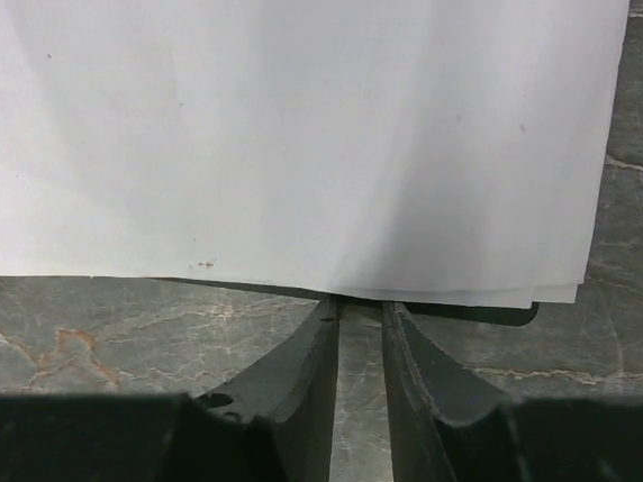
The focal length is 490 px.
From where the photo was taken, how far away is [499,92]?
13.1 cm

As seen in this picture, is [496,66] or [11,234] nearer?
[496,66]

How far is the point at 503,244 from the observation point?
0.461ft

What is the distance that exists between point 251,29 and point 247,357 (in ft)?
0.33

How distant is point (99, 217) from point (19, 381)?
0.237 feet

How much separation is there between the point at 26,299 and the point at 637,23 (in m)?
0.21

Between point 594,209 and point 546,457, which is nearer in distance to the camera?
point 546,457

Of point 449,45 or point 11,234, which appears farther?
point 11,234

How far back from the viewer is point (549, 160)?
0.439 feet

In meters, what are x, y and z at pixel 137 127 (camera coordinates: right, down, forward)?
(-0.054, -0.034, 0.150)

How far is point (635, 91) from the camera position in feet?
0.42

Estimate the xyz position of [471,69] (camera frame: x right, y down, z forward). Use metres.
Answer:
(0.041, -0.047, 0.131)

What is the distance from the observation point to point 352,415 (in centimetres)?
16.2

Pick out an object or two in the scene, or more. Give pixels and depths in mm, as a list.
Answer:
- files (261, 128): 145 mm

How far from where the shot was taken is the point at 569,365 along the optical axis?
0.14 meters

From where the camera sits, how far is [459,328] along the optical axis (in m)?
0.15

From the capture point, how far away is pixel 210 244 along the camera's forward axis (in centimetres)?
15.6

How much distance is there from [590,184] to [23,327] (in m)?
0.19
